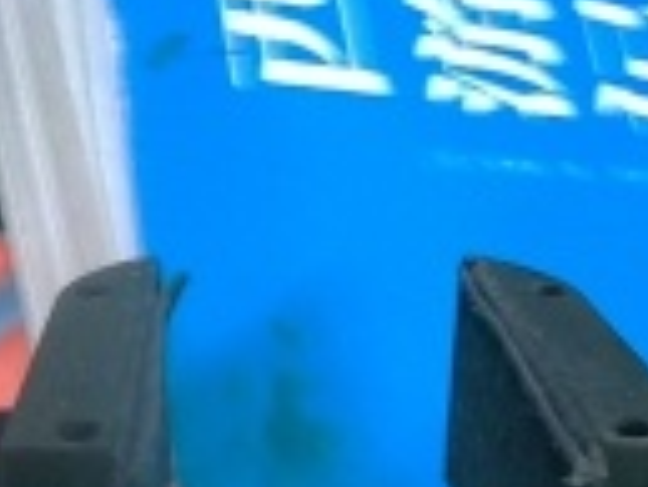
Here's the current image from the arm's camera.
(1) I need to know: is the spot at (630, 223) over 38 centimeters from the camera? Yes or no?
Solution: no
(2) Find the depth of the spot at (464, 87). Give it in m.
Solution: 0.165 meters
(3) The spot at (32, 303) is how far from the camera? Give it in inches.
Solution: 5.8 inches
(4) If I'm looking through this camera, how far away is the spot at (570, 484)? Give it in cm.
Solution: 7.0 centimeters
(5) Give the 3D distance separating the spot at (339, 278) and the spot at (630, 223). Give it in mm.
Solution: 54 millimeters
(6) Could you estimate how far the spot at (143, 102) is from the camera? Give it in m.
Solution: 0.135 meters
